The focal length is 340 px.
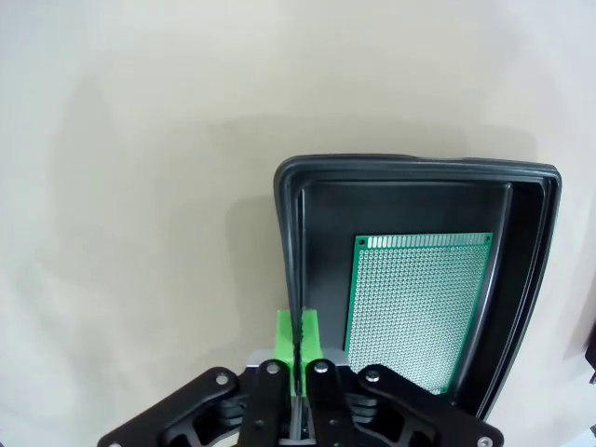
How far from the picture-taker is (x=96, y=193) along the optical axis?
0.140 m

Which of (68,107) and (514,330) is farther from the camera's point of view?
(514,330)

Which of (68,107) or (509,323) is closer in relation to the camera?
(68,107)

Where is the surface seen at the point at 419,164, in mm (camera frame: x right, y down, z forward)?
(44, -23, 114)

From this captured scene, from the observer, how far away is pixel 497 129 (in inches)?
5.79

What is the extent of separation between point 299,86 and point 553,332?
0.258 metres

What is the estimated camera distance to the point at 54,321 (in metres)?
0.160

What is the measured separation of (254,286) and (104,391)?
0.137 m

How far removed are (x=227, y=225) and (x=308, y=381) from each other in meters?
0.080

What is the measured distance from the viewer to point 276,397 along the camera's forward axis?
0.092 meters

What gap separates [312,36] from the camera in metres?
0.128

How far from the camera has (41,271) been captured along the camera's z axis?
0.491ft

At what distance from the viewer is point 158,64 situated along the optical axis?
0.125m

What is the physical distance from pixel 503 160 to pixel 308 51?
9.3cm

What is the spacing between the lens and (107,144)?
0.134 meters

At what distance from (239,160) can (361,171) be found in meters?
0.055

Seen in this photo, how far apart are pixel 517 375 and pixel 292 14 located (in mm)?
292

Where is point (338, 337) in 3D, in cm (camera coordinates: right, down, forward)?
(2.2, 6.0, 17.6)

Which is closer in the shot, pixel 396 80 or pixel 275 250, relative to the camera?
pixel 396 80

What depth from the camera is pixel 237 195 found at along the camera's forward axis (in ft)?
0.483

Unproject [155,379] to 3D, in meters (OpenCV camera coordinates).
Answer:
(-0.087, 0.093, 0.178)
